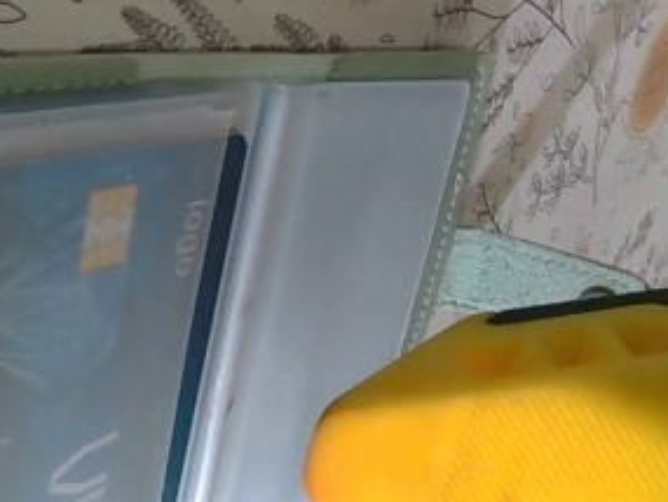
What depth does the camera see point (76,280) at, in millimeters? Roughly 113 millimeters from the viewpoint.
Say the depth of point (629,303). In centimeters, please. I'd say 15.4 centimeters.
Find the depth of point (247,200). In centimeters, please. I'd estimate 14.0 centimeters.
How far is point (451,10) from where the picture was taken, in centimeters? Maybe 18.5 centimeters.
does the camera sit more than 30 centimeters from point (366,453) No.
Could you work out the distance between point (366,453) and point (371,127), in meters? Approximately 0.057 meters.
